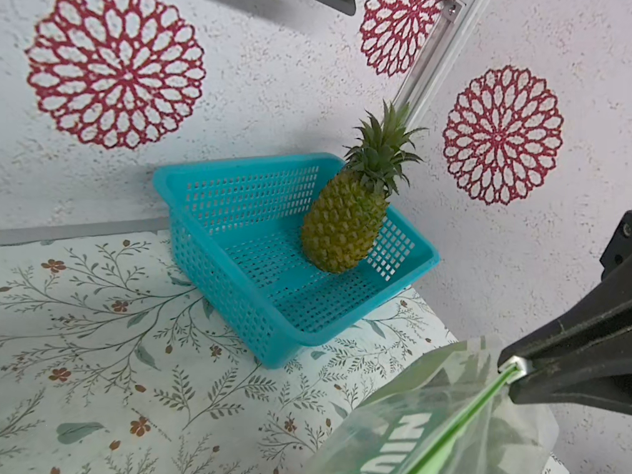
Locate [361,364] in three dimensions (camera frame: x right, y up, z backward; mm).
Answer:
(62, -162, -552)

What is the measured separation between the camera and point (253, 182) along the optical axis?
2.094ft

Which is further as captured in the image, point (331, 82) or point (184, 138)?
point (331, 82)

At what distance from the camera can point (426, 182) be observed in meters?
0.793

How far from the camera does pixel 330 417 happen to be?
47.3 cm

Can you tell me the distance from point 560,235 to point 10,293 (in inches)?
27.13

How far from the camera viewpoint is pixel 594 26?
1.815 feet

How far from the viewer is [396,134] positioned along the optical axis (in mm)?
590

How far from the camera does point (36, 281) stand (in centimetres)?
47.3

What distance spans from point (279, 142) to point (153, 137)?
7.08 inches

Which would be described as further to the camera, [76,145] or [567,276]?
[567,276]

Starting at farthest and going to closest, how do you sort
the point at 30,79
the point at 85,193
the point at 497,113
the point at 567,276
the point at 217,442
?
the point at 497,113
the point at 567,276
the point at 85,193
the point at 30,79
the point at 217,442

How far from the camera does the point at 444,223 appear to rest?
770 mm

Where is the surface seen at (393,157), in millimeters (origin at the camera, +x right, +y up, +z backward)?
(114, 106, -603)

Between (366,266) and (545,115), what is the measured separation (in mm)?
374

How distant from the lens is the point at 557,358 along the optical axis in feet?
0.500

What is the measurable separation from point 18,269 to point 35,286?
1.02 inches

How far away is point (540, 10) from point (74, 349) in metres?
0.723

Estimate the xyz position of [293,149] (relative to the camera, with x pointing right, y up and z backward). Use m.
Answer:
(-0.029, 0.128, -0.701)

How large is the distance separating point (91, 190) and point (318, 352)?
32.0 cm

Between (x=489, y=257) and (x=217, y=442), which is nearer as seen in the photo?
(x=217, y=442)

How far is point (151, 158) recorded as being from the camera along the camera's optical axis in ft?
1.876

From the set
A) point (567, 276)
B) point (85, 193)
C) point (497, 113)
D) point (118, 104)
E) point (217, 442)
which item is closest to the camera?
point (217, 442)
